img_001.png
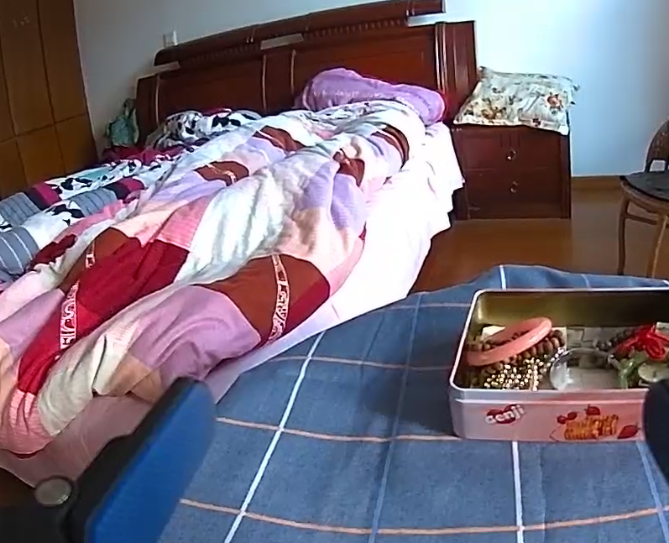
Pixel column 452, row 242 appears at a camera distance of 6.8 ft.
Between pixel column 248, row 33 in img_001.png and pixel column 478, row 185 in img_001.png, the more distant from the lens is pixel column 248, row 33 in img_001.png.
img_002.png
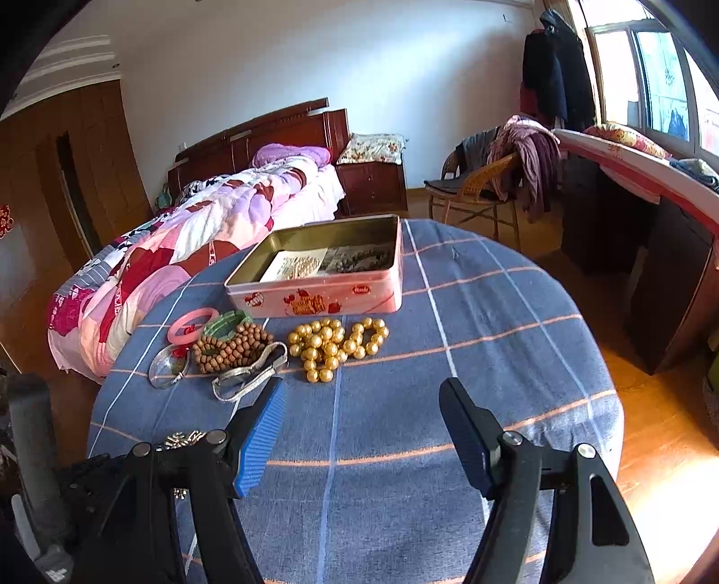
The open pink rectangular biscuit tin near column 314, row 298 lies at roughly 0.9 ft from the camera.
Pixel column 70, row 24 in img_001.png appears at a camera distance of 9.8 ft.
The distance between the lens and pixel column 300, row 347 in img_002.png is 0.8 ft.
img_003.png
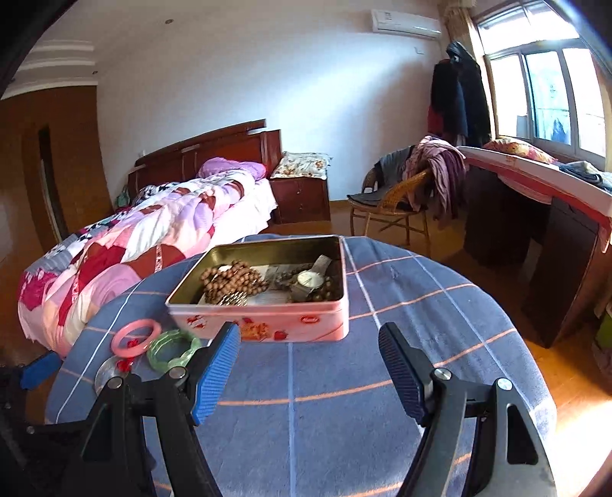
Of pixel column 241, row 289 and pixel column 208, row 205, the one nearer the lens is pixel column 241, row 289.
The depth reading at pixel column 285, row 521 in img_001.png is 1.0 ft.
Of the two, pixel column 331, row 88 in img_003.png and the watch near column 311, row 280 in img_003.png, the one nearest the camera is the watch near column 311, row 280 in img_003.png.
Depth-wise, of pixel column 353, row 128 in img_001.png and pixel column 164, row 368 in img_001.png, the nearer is pixel column 164, row 368 in img_001.png.
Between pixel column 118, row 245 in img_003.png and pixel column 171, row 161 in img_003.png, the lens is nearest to pixel column 118, row 245 in img_003.png.
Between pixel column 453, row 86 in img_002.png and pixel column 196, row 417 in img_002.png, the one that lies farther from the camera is pixel column 453, row 86 in img_002.png.
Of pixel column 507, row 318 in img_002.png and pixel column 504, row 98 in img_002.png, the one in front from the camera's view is pixel column 507, row 318 in img_002.png.
